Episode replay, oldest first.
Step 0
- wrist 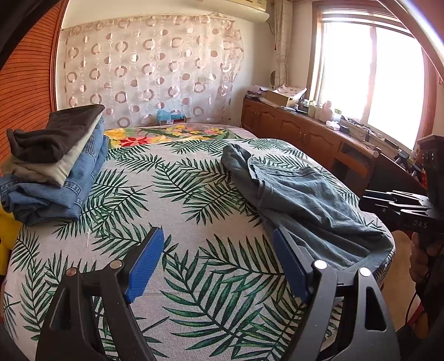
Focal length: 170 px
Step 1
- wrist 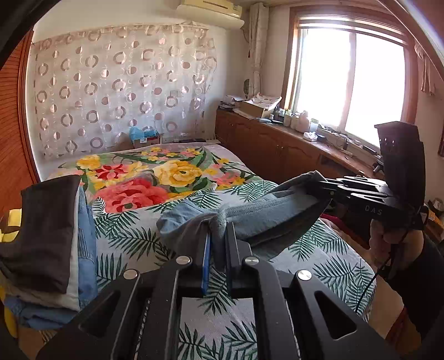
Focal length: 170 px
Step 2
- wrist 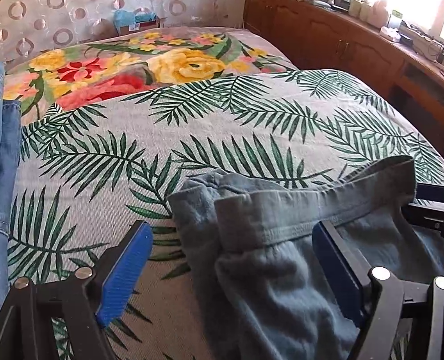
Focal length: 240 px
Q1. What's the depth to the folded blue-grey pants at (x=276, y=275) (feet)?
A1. 0.4 feet

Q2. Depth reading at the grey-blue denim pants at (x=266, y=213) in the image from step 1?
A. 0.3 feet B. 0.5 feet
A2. B

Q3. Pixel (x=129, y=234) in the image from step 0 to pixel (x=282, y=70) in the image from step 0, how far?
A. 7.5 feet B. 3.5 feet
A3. A

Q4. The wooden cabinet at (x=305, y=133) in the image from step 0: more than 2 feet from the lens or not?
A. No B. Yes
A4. B

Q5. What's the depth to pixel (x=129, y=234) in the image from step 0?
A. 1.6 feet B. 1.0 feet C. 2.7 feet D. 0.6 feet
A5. D

